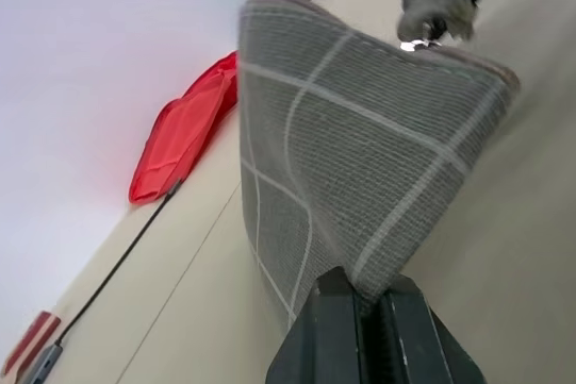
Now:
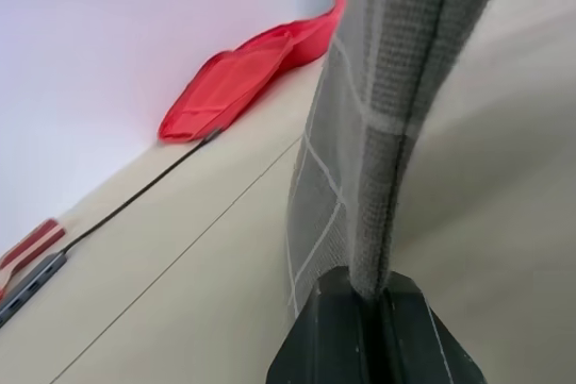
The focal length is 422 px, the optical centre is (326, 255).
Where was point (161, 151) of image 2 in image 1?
[134, 215]
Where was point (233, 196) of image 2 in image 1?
[197, 245]
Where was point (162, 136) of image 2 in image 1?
[133, 200]
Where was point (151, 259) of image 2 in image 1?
[133, 329]
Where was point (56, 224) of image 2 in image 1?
[50, 315]
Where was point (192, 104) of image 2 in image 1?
[153, 162]
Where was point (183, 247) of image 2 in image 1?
[159, 310]
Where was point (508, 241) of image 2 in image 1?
[442, 231]
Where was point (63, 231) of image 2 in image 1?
[58, 319]
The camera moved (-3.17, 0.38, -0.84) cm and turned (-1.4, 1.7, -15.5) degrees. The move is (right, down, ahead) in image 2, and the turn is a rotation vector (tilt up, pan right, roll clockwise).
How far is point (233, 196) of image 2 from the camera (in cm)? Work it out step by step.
In image 1: (197, 245)
Lens distortion: small
With the camera's turn undone = (197, 245) rotated by (1.4, -1.7, 15.5) degrees = (192, 198)
Disparity in x = 192 - 233 = -41 px
Pixels from centre = 192 - 326 = -134 px
Depth = (focal length * move right - pixels from centre * move ahead) / disparity = (422 * (-3.17) - (-134) * (-0.84)) / (-41) = (-1337.74 - 112.56) / (-41) = -1450.3 / (-41) = 35.4 cm
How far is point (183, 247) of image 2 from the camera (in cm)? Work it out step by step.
In image 1: (159, 310)
Lens distortion: small
With the camera's turn undone = (159, 310) rotated by (1.4, -1.7, 15.5) degrees = (137, 252)
Disparity in x = 137 - 183 = -46 px
Pixels from centre = 137 - 326 = -189 px
Depth = (focal length * move right - pixels from centre * move ahead) / disparity = (422 * (-3.17) - (-189) * (-0.84)) / (-46) = (-1337.74 - 158.76) / (-46) = -1496.5 / (-46) = 32.5 cm
